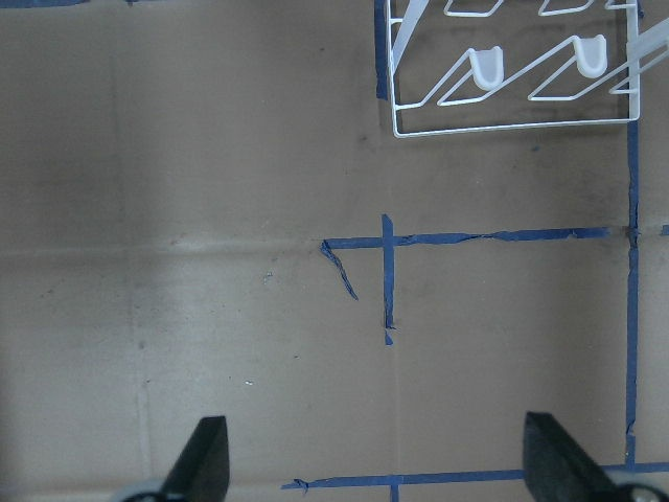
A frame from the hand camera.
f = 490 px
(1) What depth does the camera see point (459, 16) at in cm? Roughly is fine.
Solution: 45cm.
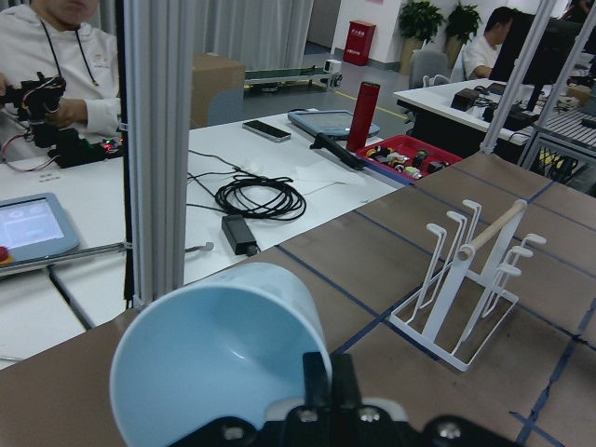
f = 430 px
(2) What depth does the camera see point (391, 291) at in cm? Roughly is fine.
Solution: 74cm.
